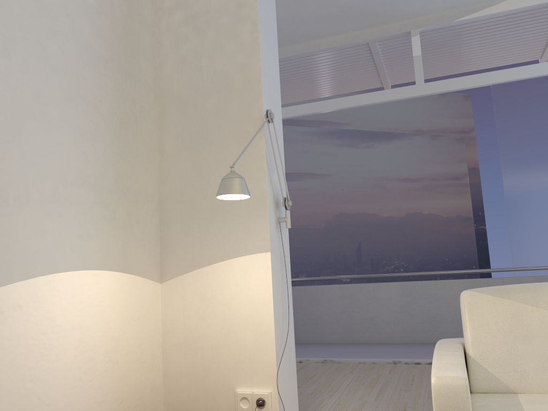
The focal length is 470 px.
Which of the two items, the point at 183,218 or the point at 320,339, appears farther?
the point at 320,339

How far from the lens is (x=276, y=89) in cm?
303

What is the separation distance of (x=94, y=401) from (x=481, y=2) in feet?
16.2

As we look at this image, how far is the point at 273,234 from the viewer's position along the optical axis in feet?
8.88

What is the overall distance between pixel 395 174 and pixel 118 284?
9018 millimetres

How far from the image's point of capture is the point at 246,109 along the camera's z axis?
2.79 m

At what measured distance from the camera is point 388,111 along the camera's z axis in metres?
11.4

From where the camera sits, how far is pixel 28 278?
1950mm

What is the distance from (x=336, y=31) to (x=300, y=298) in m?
3.37

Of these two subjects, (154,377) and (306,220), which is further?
(306,220)

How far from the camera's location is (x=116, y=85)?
103 inches

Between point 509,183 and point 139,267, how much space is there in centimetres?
368

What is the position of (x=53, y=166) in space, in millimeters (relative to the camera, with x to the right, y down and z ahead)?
(-992, -177, 2137)

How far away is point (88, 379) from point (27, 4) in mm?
1710

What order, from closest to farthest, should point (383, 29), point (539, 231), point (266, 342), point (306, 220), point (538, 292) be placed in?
point (538, 292)
point (266, 342)
point (539, 231)
point (383, 29)
point (306, 220)

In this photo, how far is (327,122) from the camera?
10.8 metres

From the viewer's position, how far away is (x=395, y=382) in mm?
4004

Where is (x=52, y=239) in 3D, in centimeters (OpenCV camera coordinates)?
(-98, 15, 209)

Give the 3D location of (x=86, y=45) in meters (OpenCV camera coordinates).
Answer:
(-0.96, -0.82, 2.43)

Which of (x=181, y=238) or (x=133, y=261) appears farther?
(x=181, y=238)

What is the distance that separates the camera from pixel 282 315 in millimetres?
2717

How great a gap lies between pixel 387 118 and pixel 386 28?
6.35 meters

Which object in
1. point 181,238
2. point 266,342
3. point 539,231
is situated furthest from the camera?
point 539,231
